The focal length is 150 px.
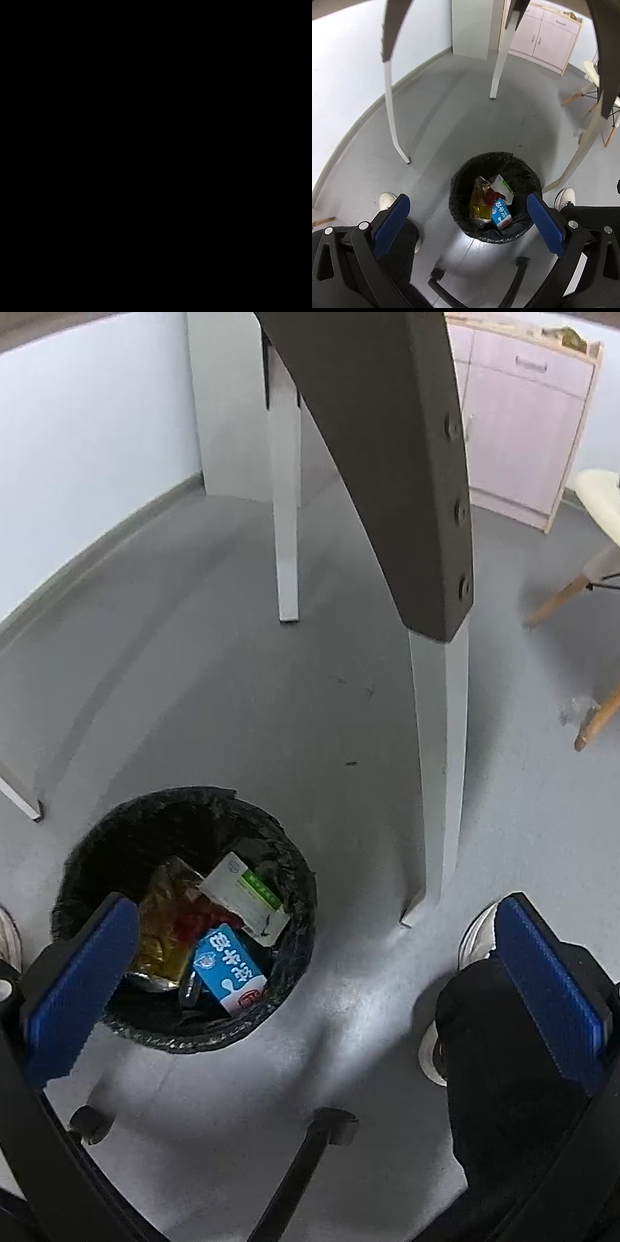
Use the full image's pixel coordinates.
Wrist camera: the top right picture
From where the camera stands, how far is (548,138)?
2.521 feet

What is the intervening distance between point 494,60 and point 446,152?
1.13 m

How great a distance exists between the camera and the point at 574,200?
0.52 m

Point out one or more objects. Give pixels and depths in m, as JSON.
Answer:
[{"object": "yellow wrapper", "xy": [479, 204], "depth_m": 0.445}, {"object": "black trash bin", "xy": [459, 189], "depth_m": 0.393}]

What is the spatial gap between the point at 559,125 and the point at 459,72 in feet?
2.86

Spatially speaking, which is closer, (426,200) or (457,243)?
(457,243)

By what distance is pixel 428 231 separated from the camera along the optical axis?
21.05 inches

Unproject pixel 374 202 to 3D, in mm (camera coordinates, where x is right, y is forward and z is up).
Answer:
(-448, 579, -238)

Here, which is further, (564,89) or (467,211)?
(564,89)

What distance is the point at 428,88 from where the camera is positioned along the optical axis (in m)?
0.96

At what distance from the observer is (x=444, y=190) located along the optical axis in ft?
2.05

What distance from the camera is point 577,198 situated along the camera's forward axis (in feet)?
1.94

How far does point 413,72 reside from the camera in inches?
40.03

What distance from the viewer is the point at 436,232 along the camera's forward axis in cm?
53.4

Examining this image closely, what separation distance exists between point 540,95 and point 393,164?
3.662ft

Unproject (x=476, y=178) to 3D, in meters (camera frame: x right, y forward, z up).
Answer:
(0.037, 0.480, -0.082)

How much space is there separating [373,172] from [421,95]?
601 millimetres

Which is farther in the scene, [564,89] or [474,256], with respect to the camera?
[564,89]
